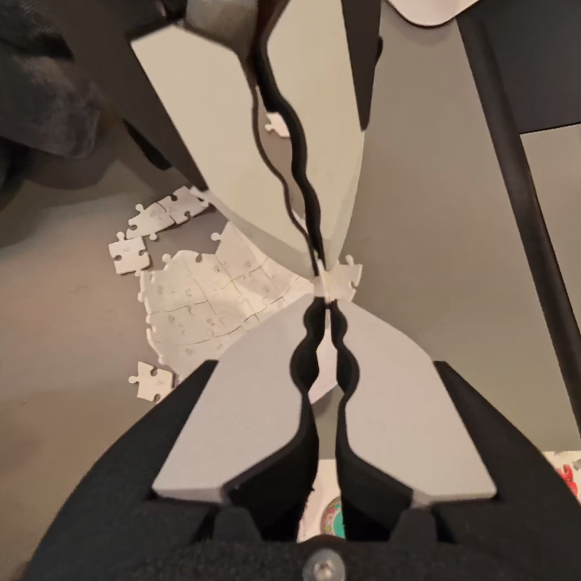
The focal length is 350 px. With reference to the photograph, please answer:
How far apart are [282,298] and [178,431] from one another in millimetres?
199

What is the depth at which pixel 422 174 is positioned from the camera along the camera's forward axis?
0.963 ft

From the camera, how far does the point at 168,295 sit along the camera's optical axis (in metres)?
0.232

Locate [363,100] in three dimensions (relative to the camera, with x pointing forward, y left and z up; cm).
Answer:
(12.6, -2.6, 6.4)

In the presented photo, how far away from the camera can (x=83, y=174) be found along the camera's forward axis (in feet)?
1.084

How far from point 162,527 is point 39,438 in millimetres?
279

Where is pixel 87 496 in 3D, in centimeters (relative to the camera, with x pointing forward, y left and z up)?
(6.2, 3.6, -3.7)

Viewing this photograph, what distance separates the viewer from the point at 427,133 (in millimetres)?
304

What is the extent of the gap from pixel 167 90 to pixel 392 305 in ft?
0.666

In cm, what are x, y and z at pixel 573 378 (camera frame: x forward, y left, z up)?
(23.2, -21.1, -6.6)

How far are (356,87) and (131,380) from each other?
245 millimetres

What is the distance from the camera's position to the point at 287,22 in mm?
114

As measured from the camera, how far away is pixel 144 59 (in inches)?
4.34

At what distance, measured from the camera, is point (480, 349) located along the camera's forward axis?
0.812ft

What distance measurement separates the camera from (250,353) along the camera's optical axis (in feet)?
0.317

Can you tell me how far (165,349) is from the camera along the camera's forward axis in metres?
0.217
